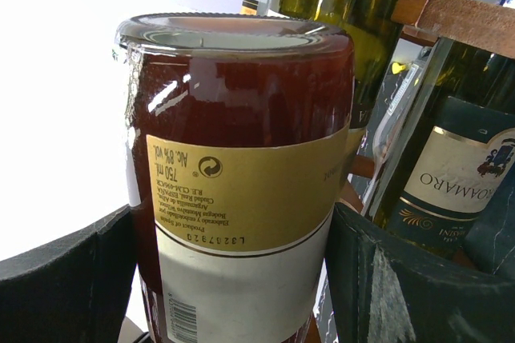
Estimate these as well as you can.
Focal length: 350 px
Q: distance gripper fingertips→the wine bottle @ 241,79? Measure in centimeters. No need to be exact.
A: 8 centimeters
